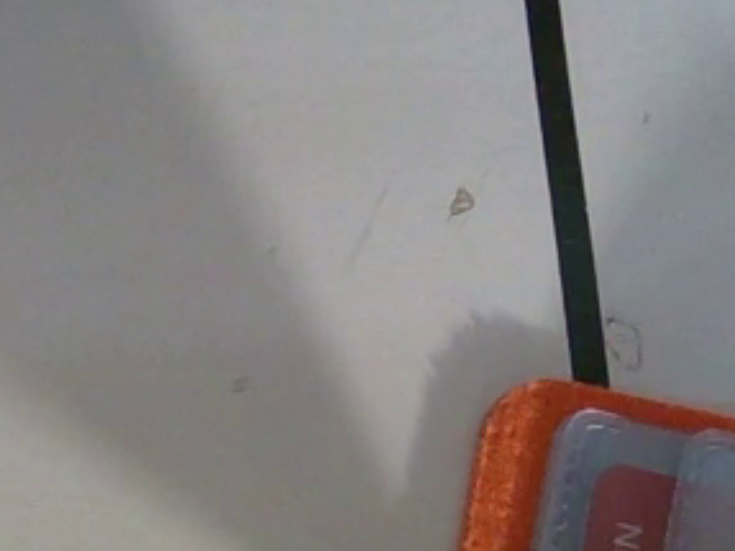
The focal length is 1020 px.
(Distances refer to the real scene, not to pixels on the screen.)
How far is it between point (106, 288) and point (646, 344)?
0.06 meters

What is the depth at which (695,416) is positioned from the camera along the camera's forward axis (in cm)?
11.0

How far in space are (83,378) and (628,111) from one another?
0.07 metres

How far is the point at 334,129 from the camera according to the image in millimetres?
111

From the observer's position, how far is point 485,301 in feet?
0.36

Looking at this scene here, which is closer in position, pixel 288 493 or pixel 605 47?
pixel 288 493

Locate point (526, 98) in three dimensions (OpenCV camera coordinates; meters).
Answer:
(0.017, -0.019, 0.117)

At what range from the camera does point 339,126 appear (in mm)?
111

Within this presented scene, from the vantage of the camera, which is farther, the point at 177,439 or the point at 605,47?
the point at 605,47

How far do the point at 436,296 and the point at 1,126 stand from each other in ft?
0.16

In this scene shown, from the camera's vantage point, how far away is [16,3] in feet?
0.35

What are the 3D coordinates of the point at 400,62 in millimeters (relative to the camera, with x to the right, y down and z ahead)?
(3, -22, 115)

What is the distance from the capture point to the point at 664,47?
12.3 cm

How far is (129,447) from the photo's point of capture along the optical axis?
0.10m

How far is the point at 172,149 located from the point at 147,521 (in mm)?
38

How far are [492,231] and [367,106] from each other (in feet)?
0.06

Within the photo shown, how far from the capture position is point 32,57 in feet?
0.34

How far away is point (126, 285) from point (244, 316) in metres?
0.01

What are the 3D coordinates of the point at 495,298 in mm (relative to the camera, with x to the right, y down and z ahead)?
(13, 3, 110)

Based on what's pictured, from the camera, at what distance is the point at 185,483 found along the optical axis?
9.7 cm
